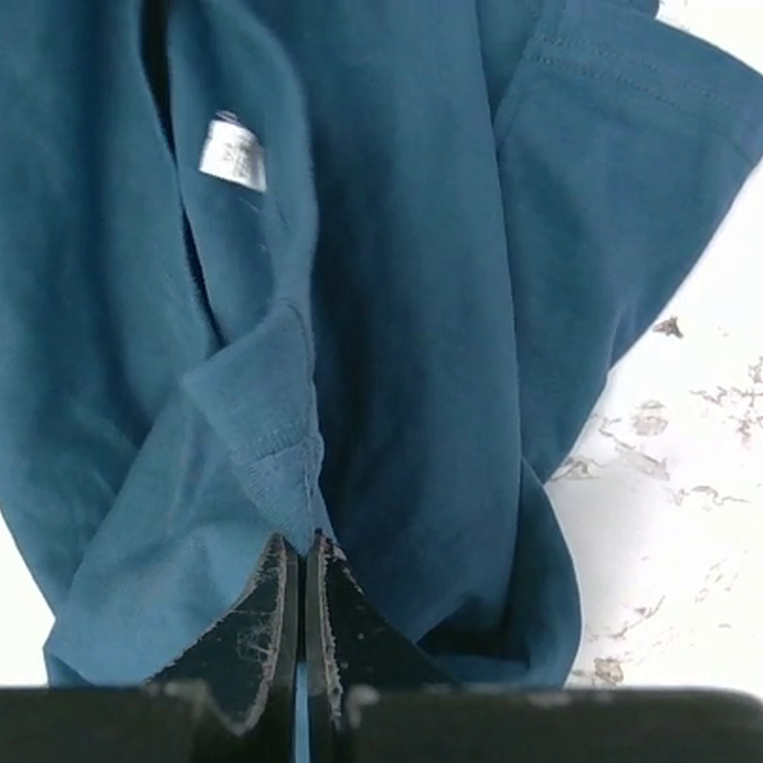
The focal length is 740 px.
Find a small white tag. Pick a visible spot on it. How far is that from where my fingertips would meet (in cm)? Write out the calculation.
Where the fingertips would meet: pixel (305, 556), depth ≈ 14.9 cm
Small white tag: pixel (232, 155), depth ≈ 20.3 cm
Forward = object depth - fingertip depth = 20.3 - 14.9 = 5.4 cm
Right of the fingertips ≈ -2.1 cm
Down from the fingertips ≈ -10.3 cm
Straight-line distance = √(forward² + right² + down²) = √(5.4² + (-2.1)² + (-10.3)²) = 11.8 cm
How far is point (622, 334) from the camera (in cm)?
24.5
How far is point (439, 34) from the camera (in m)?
0.221
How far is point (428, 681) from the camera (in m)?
0.079
